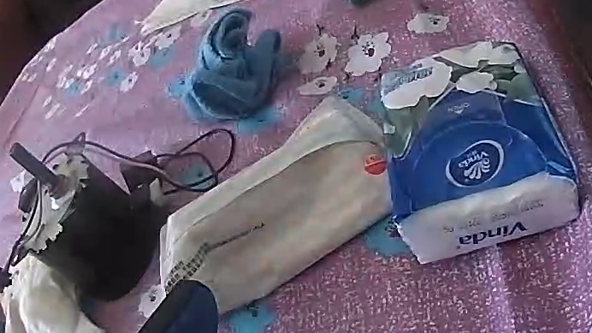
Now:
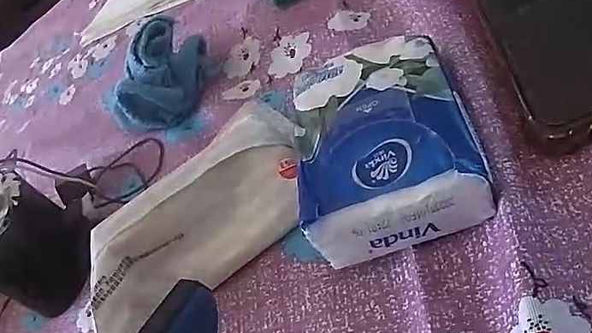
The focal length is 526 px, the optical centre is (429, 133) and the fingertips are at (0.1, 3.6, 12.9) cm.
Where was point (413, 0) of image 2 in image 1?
[493, 7]
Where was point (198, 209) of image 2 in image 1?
[280, 200]
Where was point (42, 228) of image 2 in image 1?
[104, 212]
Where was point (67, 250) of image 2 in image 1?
[128, 235]
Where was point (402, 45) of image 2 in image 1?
[489, 51]
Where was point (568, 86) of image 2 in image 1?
out of view
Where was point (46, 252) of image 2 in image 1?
[106, 236]
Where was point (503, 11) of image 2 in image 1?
[582, 22]
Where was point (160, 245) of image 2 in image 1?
[239, 234]
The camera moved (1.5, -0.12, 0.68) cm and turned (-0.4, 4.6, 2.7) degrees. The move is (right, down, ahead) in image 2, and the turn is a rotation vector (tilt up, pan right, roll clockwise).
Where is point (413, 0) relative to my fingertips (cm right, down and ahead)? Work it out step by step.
In image 1: (493, 7)
Lens distortion: small
With the camera's turn undone = (493, 7) rotated by (0.4, -4.6, -2.7) degrees = (445, 2)
Parallax in x = 445 - 413 = 32 px
Pixels from centre = 445 - 429 = 16 px
Depth = (focal length * move right - pixels from centre * move ahead) / parallax = (526 * 1.5 - 16 * 0.68) / 32 = (789 - 10.88) / 32 = 778.12 / 32 = 24.3 cm
Right of the camera ~ -0.8 cm
Down from the camera ~ -6.3 cm
From the fingertips = (right, down, depth) - fingertips = (-0.8, -6.3, 24.3) - (0.1, 3.6, 12.9) = (-0.9, -9.9, 11.4) cm
Is that point where the fingertips would close? no
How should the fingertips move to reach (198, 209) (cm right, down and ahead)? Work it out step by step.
In image 1: (280, 200)
Lens distortion: too large to triangulate
Depth ~ 17.3 cm
Right of the camera ~ -8.2 cm
Down from the camera ~ 2.7 cm
From the fingertips = (right, down, depth) - fingertips = (-8.2, 2.7, 17.3) - (0.1, 3.6, 12.9) = (-8.3, -0.9, 4.4) cm
Is that point where the fingertips would close? no
